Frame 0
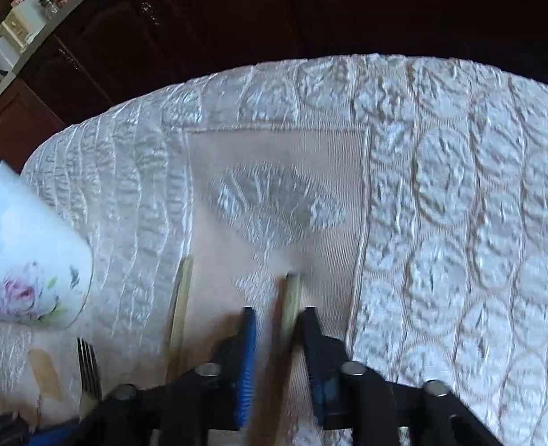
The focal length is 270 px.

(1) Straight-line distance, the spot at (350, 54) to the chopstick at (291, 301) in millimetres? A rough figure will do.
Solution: 700
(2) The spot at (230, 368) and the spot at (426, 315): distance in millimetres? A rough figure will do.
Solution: 81
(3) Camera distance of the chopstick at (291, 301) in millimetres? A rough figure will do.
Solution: 119
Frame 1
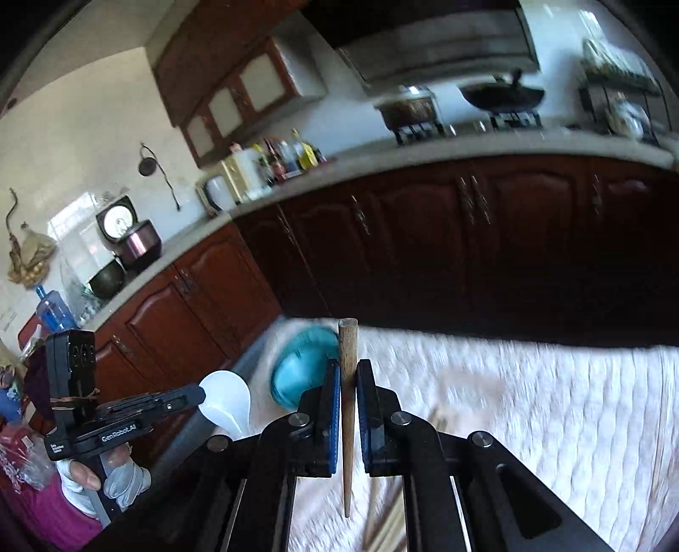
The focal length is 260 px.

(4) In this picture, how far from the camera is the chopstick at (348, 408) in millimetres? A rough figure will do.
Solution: 115
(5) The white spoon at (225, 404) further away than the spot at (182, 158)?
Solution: no
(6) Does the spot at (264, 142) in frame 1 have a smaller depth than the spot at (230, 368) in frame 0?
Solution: no
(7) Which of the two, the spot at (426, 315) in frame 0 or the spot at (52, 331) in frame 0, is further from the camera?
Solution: spot at (52, 331) in frame 0
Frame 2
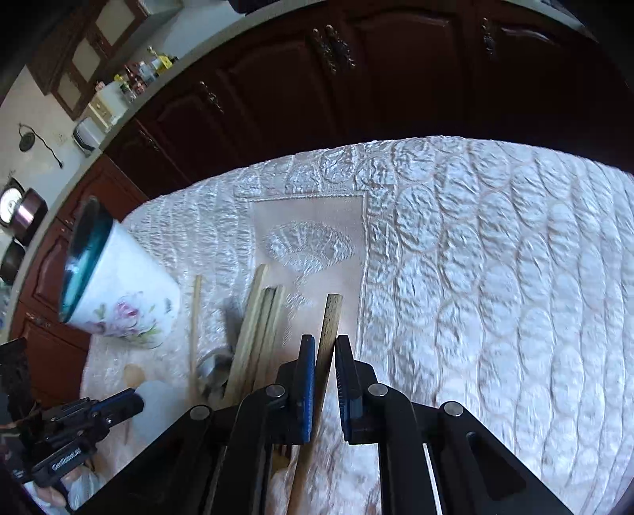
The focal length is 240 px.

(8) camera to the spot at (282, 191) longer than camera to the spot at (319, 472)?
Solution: yes
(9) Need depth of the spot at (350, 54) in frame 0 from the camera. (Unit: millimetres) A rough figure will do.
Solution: 596
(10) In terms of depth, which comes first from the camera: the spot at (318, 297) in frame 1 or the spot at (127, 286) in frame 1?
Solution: spot at (127, 286) in frame 1
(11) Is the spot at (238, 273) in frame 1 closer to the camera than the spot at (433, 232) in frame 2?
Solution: no
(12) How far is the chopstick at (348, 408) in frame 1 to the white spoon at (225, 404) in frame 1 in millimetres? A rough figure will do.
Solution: 168
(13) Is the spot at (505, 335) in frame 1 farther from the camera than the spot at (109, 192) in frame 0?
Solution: yes
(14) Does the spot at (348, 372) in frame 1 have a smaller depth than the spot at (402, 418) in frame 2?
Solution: no
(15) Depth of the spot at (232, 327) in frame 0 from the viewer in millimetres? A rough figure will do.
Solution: 123
